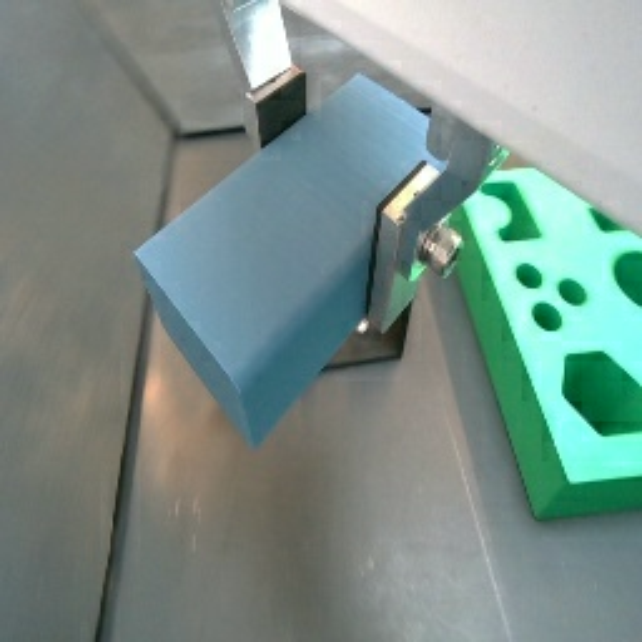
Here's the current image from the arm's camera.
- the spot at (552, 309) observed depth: 29.4cm
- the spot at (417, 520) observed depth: 26.9cm
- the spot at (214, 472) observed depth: 29.0cm
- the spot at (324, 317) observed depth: 12.2cm
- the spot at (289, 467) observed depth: 29.0cm
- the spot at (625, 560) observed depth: 25.3cm
